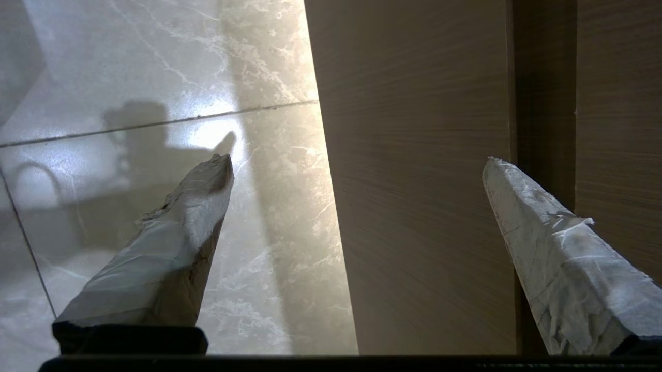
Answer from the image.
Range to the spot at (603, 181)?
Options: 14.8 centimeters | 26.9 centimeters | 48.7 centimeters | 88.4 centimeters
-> 14.8 centimeters
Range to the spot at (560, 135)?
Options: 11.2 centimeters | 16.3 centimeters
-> 16.3 centimeters
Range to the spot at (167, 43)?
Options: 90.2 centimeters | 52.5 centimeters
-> 52.5 centimeters
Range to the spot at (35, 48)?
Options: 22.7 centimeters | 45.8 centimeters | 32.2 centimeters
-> 45.8 centimeters
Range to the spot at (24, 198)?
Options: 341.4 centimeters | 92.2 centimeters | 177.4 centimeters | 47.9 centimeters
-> 47.9 centimeters
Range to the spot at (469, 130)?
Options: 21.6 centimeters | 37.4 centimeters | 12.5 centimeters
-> 21.6 centimeters
